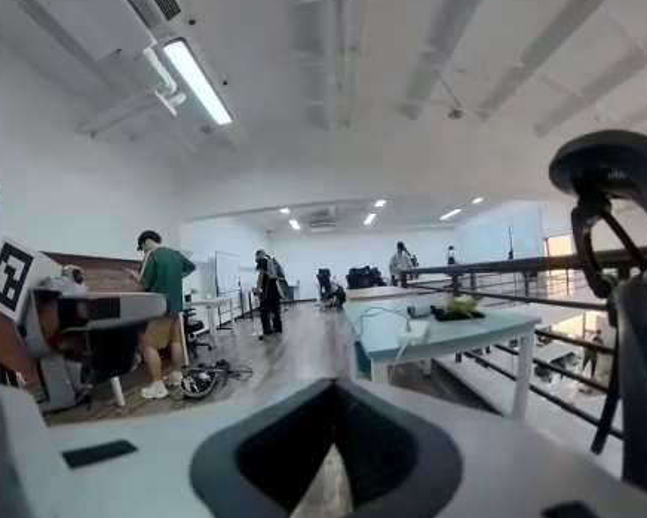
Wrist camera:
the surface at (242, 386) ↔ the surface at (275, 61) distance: 3.5 meters
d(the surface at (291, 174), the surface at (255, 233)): 2.7 meters
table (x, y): (453, 325)
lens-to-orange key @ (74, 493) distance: no orange key visible
